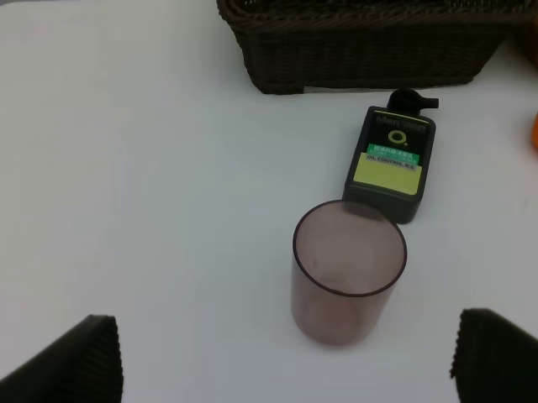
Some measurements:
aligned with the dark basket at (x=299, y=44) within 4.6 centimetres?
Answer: Yep
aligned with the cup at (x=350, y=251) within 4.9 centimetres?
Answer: Nope
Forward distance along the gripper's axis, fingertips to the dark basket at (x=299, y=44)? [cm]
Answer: 39.3 centimetres
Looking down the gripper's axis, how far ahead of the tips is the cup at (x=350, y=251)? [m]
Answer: 0.218 metres
